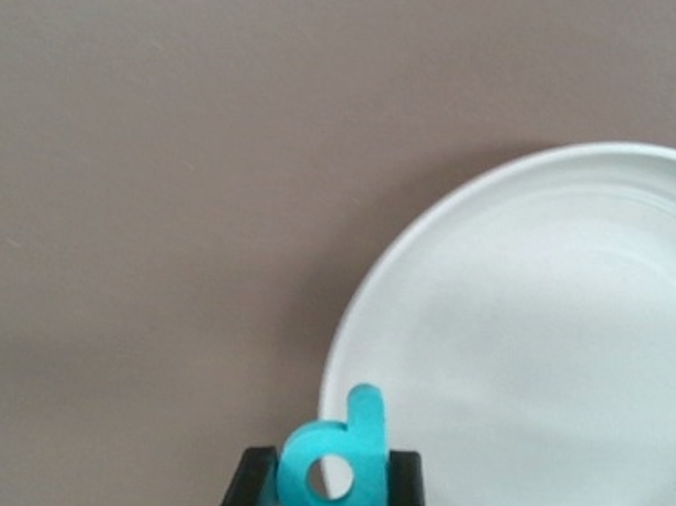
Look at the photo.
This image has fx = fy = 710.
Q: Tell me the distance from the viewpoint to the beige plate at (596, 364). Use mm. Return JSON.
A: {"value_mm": 269}
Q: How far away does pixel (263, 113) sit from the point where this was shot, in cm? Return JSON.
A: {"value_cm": 24.8}
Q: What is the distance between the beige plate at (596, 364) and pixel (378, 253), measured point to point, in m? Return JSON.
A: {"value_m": 0.096}
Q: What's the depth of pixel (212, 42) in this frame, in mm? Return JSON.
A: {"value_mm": 242}
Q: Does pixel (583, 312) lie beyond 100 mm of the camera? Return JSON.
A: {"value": true}
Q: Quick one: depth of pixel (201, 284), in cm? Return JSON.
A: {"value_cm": 26.0}
